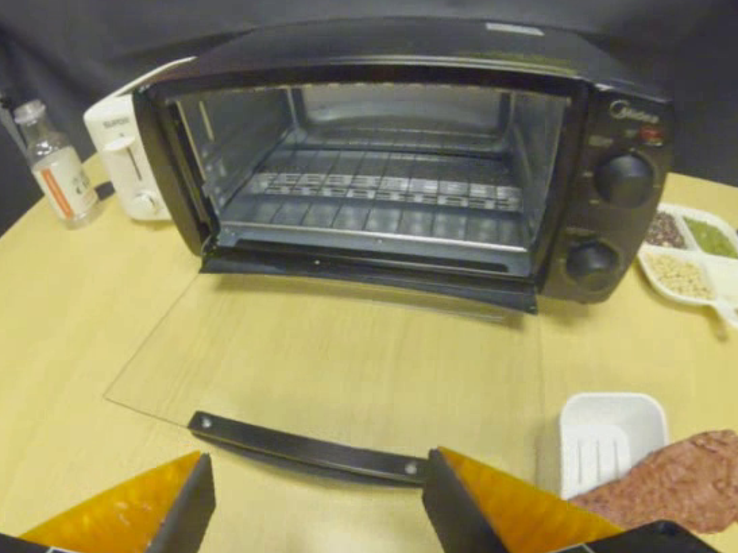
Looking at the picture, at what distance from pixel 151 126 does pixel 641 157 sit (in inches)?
12.26

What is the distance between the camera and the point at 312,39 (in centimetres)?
28.6

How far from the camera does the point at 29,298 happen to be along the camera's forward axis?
0.362m

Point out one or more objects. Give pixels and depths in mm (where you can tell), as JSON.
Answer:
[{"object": "toaster oven", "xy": [409, 163], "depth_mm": 416}, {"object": "food", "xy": [692, 480]}, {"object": "door handle", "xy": [308, 449], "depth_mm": 200}, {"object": "worktop", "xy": [11, 406], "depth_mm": 256}, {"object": "small white tray", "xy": [611, 440], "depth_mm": 215}]

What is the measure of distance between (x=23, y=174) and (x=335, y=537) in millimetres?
909

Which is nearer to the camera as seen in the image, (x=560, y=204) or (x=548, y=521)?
(x=548, y=521)

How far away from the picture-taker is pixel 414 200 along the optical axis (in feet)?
1.209

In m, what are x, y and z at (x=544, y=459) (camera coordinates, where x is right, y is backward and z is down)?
(0.105, -0.215, 0.118)

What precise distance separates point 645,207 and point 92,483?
0.405m

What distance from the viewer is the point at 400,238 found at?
33.0 centimetres

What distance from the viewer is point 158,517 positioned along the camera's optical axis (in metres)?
0.088

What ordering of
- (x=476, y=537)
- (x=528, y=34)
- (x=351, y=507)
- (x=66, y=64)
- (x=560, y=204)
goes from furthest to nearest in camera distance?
(x=66, y=64) → (x=528, y=34) → (x=560, y=204) → (x=351, y=507) → (x=476, y=537)

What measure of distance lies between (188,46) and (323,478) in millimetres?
673

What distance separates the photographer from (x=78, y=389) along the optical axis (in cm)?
27.5

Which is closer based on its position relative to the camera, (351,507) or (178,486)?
(178,486)

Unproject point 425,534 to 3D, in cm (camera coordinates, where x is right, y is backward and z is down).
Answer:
(3.6, -19.9, 16.3)

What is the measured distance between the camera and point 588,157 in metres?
0.211

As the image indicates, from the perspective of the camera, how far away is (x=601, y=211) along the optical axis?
0.233m
